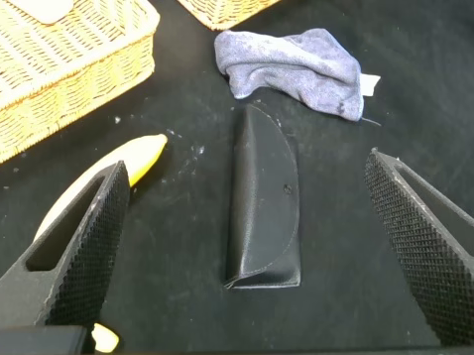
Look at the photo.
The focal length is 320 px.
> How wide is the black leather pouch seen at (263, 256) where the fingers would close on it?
Close to 62 millimeters.
